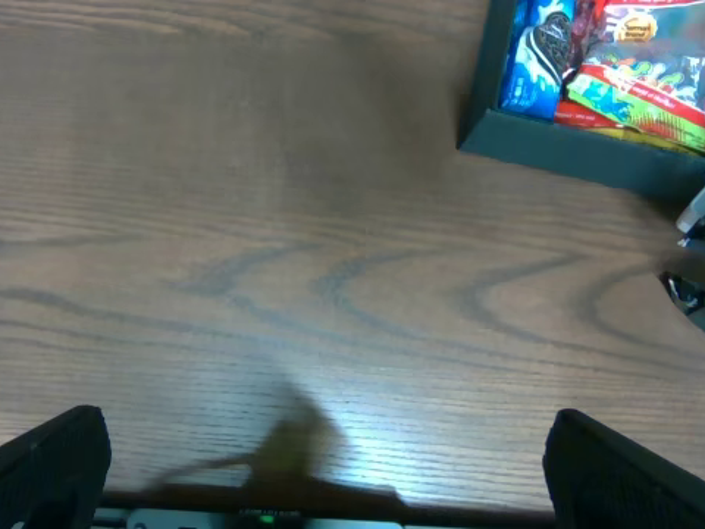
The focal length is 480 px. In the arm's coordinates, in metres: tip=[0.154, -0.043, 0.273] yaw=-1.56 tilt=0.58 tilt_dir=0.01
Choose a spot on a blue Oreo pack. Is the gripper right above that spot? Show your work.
Blue Oreo pack: at (539, 52)
Spot straight below the gripper: (319, 353)
Gap right in the image ≈ 0.144 m
Gap up in the image ≈ 0.201 m
Image right, in the arm's axes = (cos(yaw), sin(yaw)) = (cos(-1.56), sin(-1.56)) = (0.011, -1.000)
Image up, in the arm's axes = (-sin(yaw), cos(yaw)) = (1.000, 0.011)
Move = gap right * image right + gap up * image up = 0.144 * (0.011, -1.000) + 0.201 * (1.000, 0.011) = (0.203, -0.142) m
Goal = tip + move = (0.154, -0.043) + (0.203, -0.142) = (0.357, -0.185) m
Distance to move = sqrt(0.203^2 + (-0.142)^2) = 0.248 m
Lined up (within 0.02 m)? 0.248 >= 0.02, so no
